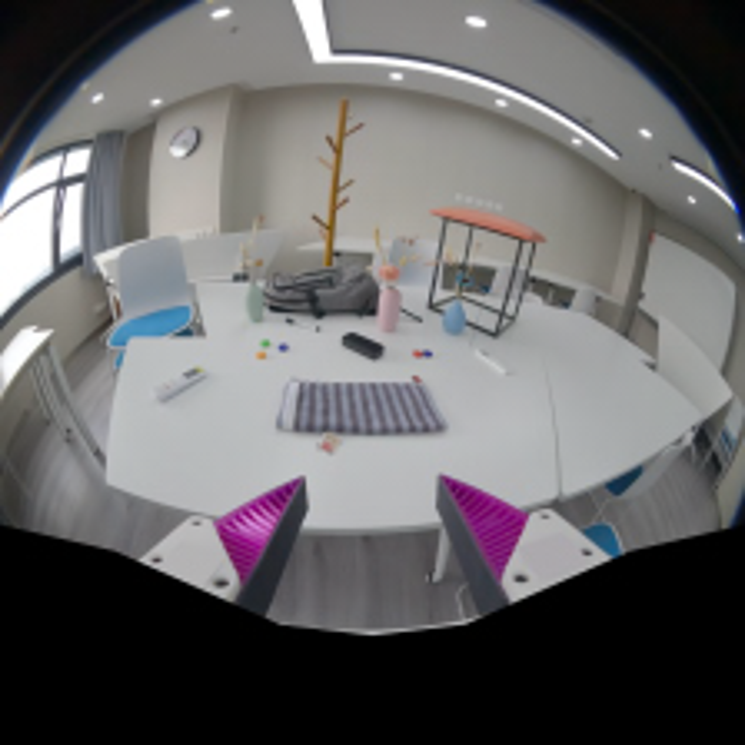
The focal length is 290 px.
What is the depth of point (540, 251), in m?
2.979
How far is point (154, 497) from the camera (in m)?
0.371
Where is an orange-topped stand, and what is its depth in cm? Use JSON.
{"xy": [487, 221], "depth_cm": 89.3}
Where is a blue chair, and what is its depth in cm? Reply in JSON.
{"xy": [148, 327], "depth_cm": 99.8}
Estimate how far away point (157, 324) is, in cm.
102.8
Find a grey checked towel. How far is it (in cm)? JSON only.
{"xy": [360, 407], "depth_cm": 65.2}
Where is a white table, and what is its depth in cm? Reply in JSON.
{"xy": [201, 450], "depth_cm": 48.9}
